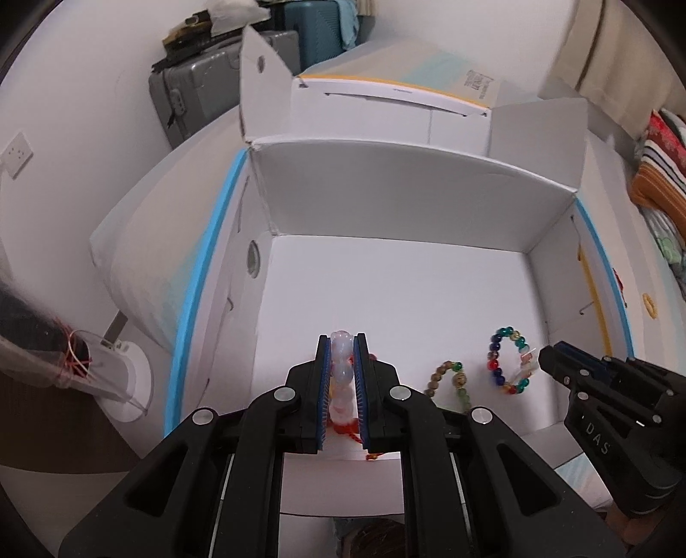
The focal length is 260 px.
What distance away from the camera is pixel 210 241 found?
0.14 meters

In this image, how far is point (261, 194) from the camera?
22.4 cm

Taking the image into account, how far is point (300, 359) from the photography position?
0.23 metres

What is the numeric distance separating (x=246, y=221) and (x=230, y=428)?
16.7 centimetres

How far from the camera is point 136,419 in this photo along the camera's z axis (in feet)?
2.02

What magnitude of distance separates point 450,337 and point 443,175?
150 millimetres

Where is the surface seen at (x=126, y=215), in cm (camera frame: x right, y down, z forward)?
(-34.1, -10.7, 30.6)

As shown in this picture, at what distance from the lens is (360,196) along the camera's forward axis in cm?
23.3

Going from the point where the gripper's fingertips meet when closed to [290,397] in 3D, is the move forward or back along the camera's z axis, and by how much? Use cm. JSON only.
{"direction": "back", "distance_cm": 5.7}

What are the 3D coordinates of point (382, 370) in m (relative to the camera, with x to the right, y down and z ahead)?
(0.015, 0.031, 0.090)

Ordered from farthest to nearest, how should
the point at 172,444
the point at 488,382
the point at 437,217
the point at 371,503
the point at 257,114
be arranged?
the point at 437,217 > the point at 488,382 > the point at 257,114 > the point at 371,503 > the point at 172,444

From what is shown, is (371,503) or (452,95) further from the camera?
(452,95)

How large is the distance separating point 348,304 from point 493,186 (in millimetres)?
181

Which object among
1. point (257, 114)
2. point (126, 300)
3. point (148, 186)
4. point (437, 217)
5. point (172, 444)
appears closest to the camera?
point (172, 444)

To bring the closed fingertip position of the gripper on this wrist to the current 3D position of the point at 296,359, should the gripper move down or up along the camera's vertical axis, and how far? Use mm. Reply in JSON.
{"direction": "down", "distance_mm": 32}

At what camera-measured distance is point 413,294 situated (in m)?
0.26

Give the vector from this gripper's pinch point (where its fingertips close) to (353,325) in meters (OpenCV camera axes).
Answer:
(0.012, 0.004, 0.111)

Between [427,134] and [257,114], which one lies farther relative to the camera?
[427,134]

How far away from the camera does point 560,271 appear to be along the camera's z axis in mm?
226

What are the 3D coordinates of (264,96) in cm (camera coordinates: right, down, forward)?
(-7.6, -18.6, 20.7)

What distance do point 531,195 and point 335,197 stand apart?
0.658ft

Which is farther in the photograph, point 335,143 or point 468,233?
point 468,233

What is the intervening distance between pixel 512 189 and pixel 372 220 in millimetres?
148

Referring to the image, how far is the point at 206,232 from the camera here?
5.54 inches

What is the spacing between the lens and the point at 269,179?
0.21 metres

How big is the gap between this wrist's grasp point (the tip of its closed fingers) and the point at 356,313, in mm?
117

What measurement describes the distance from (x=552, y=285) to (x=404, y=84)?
1.211ft
